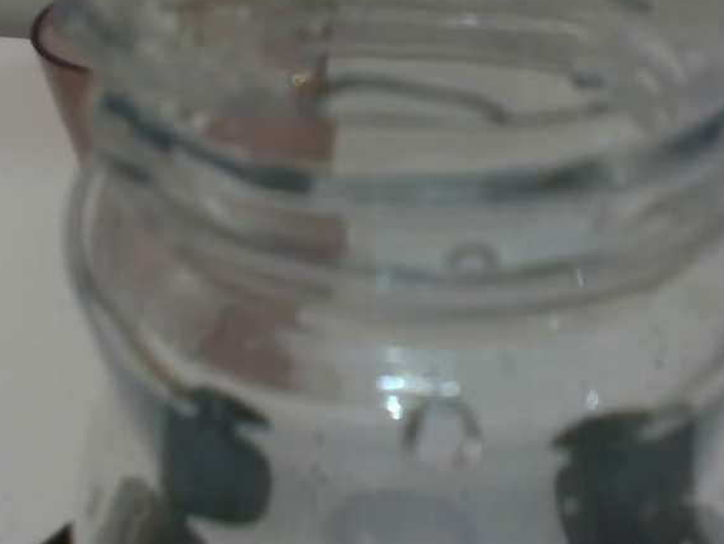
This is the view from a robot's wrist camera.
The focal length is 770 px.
Give me the range from the camera to pixel (38, 482).
Answer:
200 mm.
How far do you reckon pixel (38, 482) is from pixel (27, 403)?
Answer:
27 mm.
How far back from the lens is pixel (76, 393)?
Answer:
218 mm.
How far off is pixel (56, 463) from whoever took this picture?
Answer:
204 mm.
distance pixel (9, 196) and pixel (76, 393)
Answer:
99 mm.
